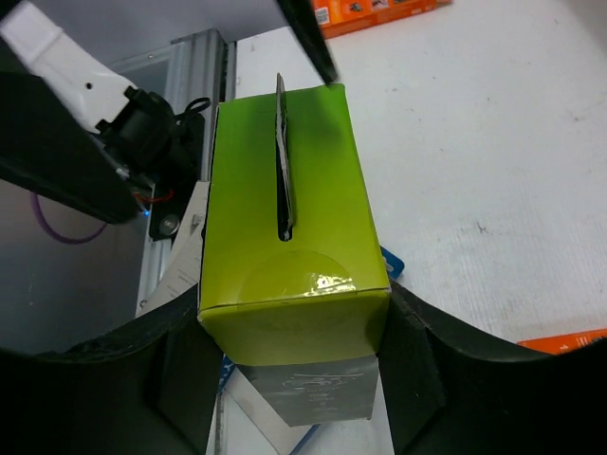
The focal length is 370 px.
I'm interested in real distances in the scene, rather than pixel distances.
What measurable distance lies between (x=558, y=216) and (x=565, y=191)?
31 mm

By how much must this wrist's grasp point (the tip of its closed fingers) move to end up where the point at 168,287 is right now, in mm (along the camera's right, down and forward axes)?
(-136, 45, 238)

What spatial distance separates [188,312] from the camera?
98mm

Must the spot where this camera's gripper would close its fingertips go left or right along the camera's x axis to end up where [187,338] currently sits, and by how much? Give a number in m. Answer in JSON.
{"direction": "left", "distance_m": 0.025}

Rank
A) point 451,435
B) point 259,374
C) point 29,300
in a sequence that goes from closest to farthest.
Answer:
point 451,435
point 259,374
point 29,300

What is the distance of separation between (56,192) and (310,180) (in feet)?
0.257

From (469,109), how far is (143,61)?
0.562 metres

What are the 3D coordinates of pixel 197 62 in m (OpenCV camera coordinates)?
(-0.176, -0.279, 0.629)

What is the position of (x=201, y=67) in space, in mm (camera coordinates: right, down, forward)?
(-167, -265, 621)

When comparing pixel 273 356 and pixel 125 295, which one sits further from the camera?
pixel 125 295

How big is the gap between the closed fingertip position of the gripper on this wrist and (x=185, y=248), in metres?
0.280

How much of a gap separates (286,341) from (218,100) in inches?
21.30

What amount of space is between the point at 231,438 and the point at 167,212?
29.1 centimetres

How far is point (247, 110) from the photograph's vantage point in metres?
0.150

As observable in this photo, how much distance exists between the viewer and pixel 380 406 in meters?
0.351

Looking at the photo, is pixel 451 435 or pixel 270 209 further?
pixel 270 209

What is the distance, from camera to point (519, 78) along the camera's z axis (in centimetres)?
44.8

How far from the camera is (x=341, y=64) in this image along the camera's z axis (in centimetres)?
53.6

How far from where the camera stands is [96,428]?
0.057 metres

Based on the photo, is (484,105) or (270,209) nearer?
(270,209)

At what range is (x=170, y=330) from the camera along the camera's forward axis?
0.085 meters

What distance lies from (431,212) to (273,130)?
1.026 ft

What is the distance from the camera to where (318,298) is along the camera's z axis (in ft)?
0.324

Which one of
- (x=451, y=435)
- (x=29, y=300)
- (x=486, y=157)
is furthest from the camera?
(x=29, y=300)

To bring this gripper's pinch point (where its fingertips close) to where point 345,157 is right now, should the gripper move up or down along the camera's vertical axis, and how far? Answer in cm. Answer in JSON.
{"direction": "up", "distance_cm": 4.2}

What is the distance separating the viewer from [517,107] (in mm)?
433

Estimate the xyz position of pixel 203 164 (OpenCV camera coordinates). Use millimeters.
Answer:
(-139, -88, 528)
